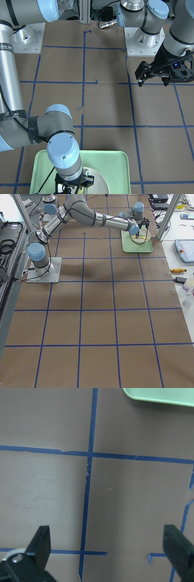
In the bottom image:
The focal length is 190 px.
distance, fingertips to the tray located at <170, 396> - 348 mm
